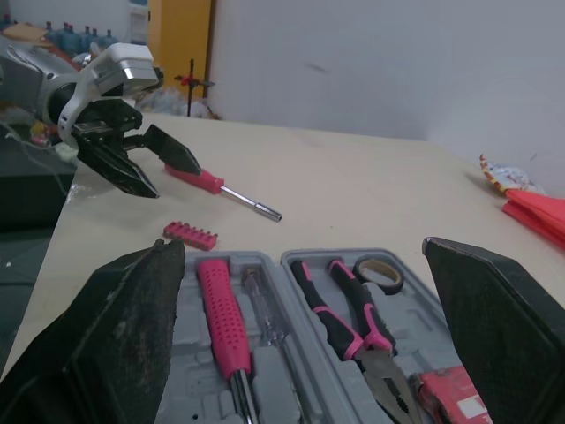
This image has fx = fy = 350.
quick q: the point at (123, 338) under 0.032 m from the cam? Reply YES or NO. NO.
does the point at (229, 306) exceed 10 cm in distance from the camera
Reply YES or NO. YES.
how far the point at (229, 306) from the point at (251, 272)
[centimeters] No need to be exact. 5 cm.
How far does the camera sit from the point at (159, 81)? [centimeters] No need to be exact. 29 cm.
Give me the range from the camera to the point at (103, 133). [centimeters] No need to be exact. 31 cm.
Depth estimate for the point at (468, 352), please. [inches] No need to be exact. 3 in.
